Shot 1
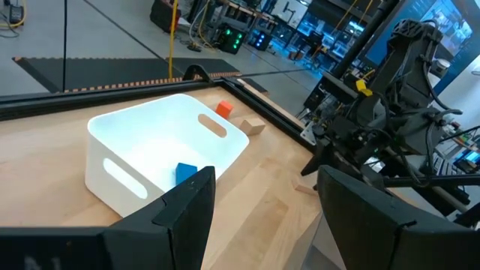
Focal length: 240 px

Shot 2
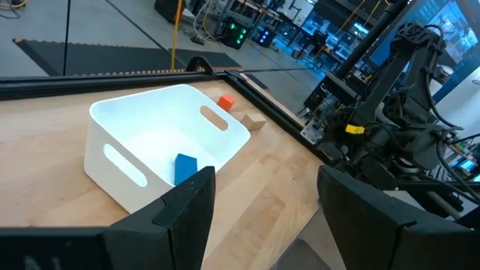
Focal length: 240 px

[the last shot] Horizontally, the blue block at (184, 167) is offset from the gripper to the left.
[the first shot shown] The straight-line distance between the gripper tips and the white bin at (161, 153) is 11.7in.
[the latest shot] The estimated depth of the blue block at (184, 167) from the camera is 13.5in.
